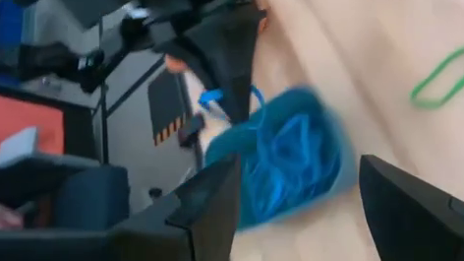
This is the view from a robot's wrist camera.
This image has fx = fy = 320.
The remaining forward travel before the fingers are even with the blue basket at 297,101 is 0.194 metres.
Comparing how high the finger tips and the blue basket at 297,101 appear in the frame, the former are lower.
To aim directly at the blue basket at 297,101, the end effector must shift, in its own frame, down.
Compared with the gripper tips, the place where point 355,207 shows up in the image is lower.
